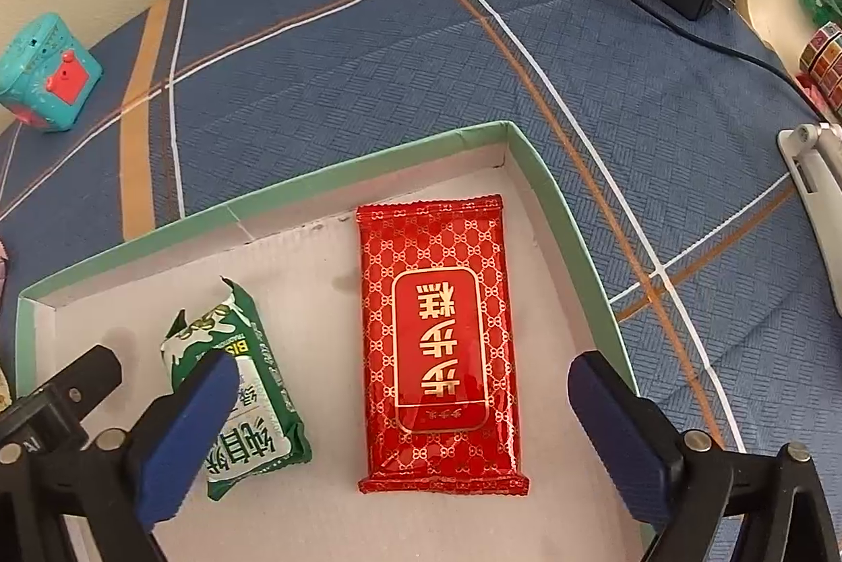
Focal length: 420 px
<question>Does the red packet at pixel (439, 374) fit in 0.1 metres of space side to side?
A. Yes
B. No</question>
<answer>A. Yes</answer>
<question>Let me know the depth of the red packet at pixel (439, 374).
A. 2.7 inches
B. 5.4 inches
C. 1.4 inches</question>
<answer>B. 5.4 inches</answer>
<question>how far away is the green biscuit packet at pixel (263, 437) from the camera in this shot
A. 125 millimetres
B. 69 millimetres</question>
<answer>A. 125 millimetres</answer>
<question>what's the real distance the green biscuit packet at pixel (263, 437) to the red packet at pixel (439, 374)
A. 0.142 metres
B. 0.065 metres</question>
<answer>B. 0.065 metres</answer>
